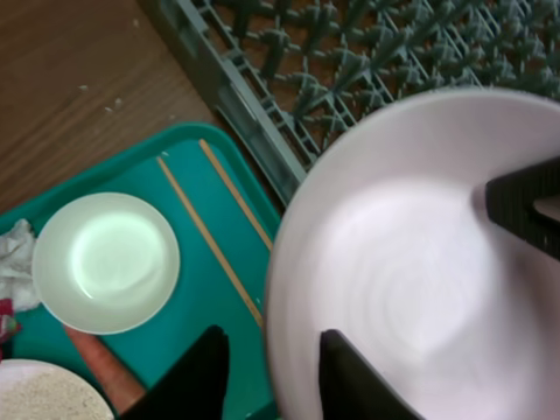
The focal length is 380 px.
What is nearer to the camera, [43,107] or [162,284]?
[162,284]

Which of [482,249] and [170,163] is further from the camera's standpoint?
[170,163]

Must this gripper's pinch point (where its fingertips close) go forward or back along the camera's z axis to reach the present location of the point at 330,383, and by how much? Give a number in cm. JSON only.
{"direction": "back", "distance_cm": 1.8}

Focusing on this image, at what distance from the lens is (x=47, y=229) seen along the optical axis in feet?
1.020

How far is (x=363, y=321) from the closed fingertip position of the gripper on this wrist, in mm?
46

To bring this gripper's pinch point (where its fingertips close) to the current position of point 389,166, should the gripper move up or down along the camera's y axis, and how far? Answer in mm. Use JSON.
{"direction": "up", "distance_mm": 48}

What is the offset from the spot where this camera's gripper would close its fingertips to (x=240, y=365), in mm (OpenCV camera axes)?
(-37, 121, 280)

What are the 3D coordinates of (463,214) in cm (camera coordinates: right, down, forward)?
(6.4, 0.1, 13.3)

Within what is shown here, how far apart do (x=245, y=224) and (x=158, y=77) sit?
178 mm

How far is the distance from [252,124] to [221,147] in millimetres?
77

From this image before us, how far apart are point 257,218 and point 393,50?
0.237m

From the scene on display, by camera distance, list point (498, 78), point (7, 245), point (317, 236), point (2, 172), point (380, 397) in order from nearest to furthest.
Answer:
point (380, 397), point (317, 236), point (7, 245), point (2, 172), point (498, 78)

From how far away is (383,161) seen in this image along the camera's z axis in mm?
119

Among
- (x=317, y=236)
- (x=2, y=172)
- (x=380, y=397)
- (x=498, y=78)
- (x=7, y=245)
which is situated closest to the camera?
(x=380, y=397)

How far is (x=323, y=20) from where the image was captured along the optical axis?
394 mm

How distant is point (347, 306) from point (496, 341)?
57mm

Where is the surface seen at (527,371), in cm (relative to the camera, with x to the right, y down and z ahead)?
(8.6, 5.6, 13.1)

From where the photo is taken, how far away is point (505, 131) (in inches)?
4.23

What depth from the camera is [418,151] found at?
0.118m

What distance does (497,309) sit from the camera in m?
0.135

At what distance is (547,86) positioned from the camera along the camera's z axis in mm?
450

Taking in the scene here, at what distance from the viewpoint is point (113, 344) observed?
35.6cm

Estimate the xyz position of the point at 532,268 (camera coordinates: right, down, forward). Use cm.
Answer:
(8.9, 2.1, 13.3)

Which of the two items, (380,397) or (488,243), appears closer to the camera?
(380,397)

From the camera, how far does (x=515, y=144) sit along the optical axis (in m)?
0.110

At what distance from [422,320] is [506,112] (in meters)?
0.073

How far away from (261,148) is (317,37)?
6.10 inches
